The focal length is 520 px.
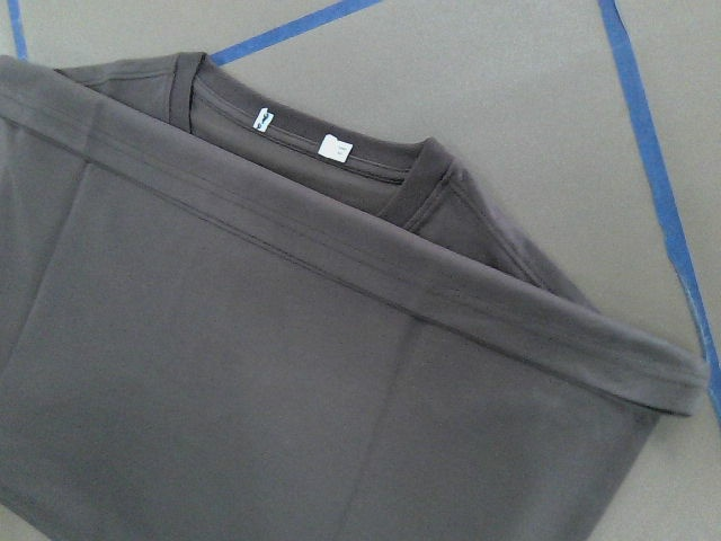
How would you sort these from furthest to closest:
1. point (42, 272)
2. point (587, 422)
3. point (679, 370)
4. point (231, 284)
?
1. point (42, 272)
2. point (231, 284)
3. point (587, 422)
4. point (679, 370)

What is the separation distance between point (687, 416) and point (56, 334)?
0.384 meters

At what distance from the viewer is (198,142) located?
334 millimetres

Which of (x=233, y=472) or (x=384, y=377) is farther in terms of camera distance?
(x=233, y=472)

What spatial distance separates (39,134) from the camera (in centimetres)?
37.8

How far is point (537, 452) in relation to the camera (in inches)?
11.40

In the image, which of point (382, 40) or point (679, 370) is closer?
point (679, 370)

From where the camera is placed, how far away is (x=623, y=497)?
0.268 meters

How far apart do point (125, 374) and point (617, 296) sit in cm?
30.4

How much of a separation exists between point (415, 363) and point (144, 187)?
0.697ft

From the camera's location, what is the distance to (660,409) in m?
0.264

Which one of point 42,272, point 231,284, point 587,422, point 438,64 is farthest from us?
point 42,272

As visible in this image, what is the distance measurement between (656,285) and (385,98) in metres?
0.182

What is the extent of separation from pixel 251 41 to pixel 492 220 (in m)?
0.195

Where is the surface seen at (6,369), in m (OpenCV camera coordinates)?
(-0.248, 0.070, 0.361)

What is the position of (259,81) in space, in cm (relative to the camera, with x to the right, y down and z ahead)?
(-6.6, -12.1, 33.6)

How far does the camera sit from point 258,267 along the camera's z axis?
32.7 cm

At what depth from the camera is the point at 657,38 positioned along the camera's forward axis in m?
0.271

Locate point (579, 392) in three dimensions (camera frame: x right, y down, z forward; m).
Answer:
(0.118, 0.067, 0.282)

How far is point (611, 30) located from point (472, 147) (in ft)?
0.305

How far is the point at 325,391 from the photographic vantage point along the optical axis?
317 millimetres

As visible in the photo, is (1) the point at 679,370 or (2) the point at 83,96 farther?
(2) the point at 83,96

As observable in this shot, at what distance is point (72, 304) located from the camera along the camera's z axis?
352 millimetres
